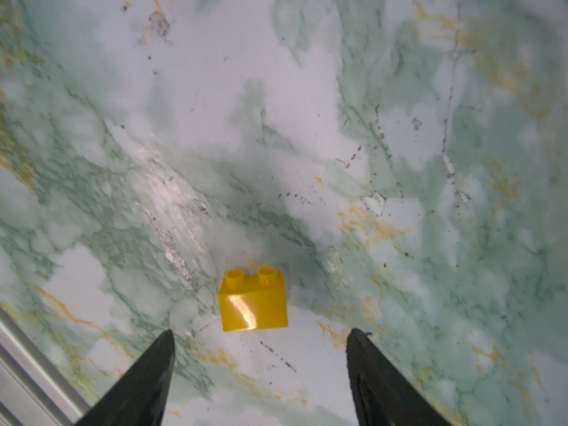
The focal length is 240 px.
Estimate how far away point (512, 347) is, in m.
0.130
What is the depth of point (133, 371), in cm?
7.0
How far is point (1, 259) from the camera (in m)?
0.128
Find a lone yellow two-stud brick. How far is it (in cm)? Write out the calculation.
Position in the image: (254, 300)
Edge pixels: (219, 301), (286, 296)
Size in the image = √((286 - 219)² + (301 - 296)²) = 67 px
True size ≈ 3.1 cm
Distance from the camera = focal length · true size / size in the image = 240 · 3.1 / 67 = 11.1 cm
